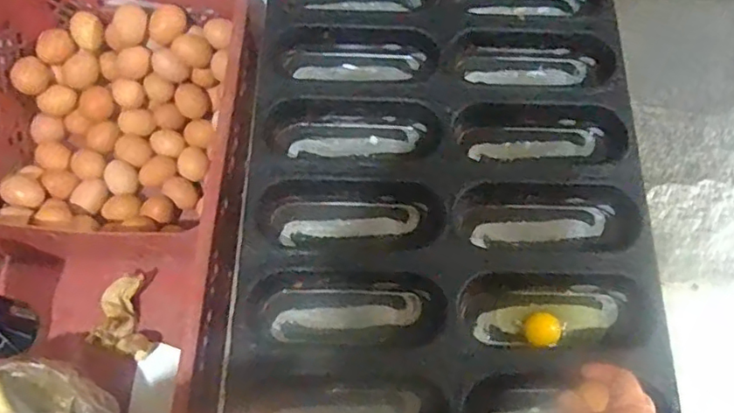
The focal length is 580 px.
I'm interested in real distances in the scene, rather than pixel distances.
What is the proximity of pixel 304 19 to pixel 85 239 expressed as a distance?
39.4 cm

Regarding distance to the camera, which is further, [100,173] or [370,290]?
[100,173]

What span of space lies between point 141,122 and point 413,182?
0.449m

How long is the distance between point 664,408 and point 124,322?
2.013 ft

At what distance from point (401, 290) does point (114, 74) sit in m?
0.530

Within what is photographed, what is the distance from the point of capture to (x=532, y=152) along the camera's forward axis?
0.640 meters

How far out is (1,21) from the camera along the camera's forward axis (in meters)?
0.777

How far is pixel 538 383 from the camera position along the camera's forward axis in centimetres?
53.5

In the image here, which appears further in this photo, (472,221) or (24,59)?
(24,59)

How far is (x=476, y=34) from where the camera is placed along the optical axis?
0.668 metres

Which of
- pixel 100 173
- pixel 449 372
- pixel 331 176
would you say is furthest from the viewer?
pixel 100 173

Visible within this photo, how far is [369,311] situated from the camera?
57.3 cm

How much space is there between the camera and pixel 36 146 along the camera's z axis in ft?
2.724

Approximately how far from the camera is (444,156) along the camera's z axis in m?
0.619

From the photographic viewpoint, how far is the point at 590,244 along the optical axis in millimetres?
589

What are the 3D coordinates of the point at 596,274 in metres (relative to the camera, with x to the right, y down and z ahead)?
(0.232, 0.069, 0.574)

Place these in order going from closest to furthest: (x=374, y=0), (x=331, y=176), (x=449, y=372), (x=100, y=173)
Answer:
(x=449, y=372) → (x=331, y=176) → (x=374, y=0) → (x=100, y=173)

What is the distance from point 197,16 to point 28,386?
0.506 m

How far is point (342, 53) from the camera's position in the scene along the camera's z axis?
0.693 metres

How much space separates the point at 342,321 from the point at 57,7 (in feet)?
1.971

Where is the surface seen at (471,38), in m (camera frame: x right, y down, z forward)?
(0.121, -0.192, 0.670)

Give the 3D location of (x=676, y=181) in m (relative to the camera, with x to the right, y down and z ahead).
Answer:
(0.345, -0.027, 0.632)

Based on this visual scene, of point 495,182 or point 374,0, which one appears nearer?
point 495,182
